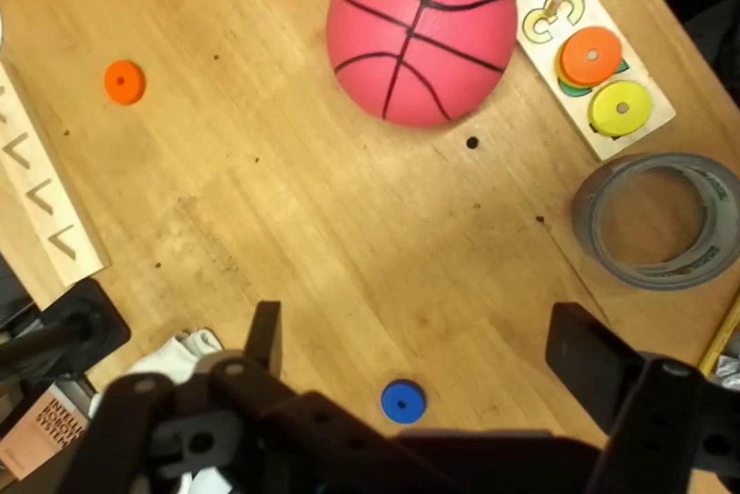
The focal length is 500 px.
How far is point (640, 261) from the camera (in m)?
0.372
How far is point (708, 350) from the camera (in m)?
0.369
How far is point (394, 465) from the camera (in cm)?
7.7
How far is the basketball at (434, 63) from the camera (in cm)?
32.7
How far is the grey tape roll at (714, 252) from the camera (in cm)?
32.6
